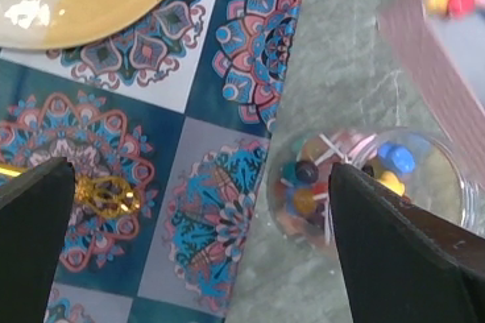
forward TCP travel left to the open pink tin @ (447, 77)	16.6 centimetres
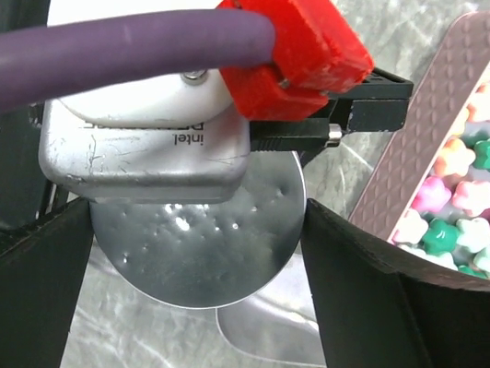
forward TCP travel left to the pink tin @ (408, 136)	7.0 centimetres
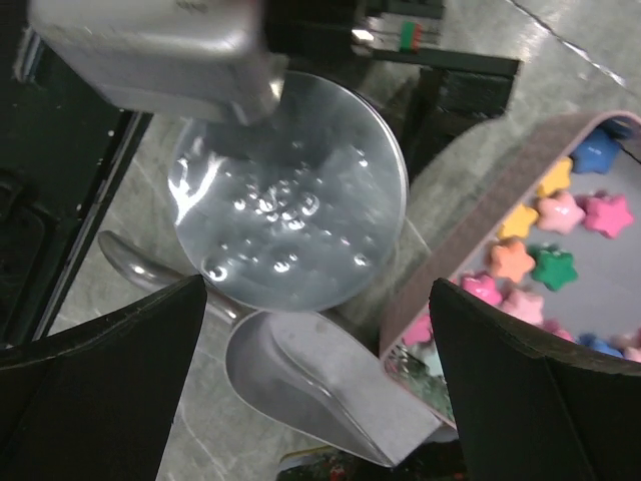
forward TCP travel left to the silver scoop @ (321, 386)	1.7 centimetres
